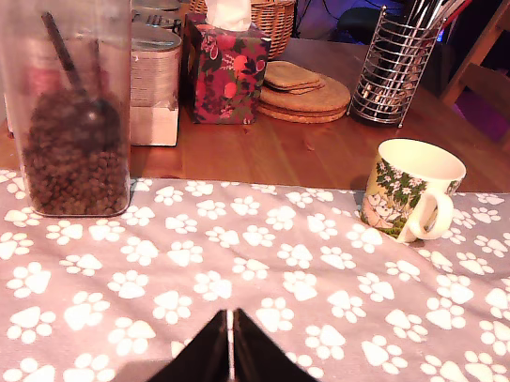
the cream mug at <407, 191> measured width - 0.082 m
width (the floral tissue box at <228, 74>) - 0.106 m
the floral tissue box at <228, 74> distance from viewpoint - 0.575 m
